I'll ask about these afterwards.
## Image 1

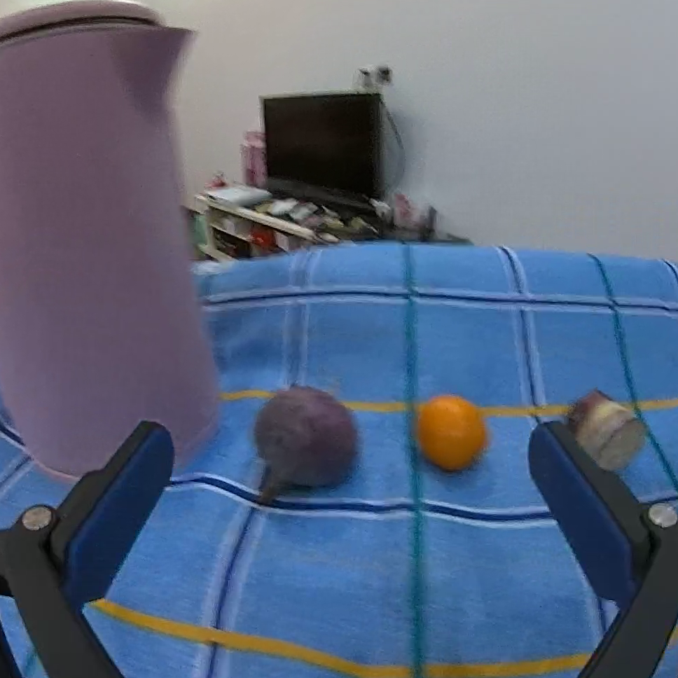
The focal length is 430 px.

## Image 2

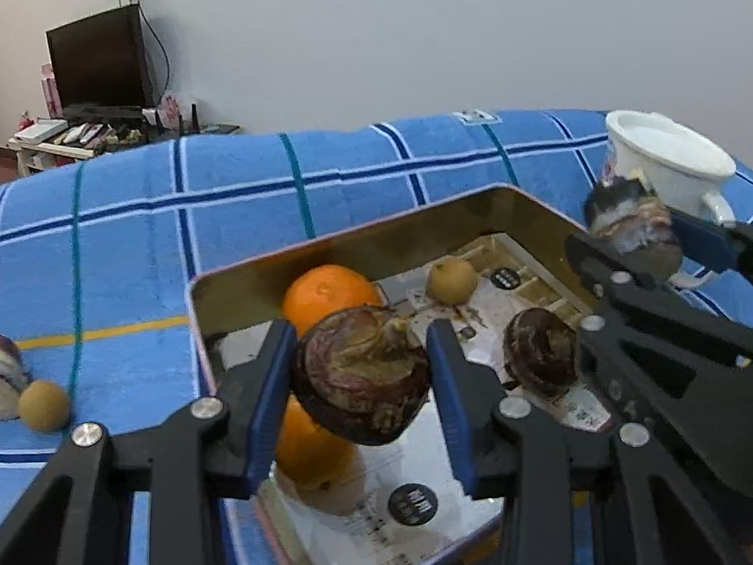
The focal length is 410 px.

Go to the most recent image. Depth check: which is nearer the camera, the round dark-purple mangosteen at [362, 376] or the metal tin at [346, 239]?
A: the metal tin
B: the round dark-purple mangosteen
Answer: B
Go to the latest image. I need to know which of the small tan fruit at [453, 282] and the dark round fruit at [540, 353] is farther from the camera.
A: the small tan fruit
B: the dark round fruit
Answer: A
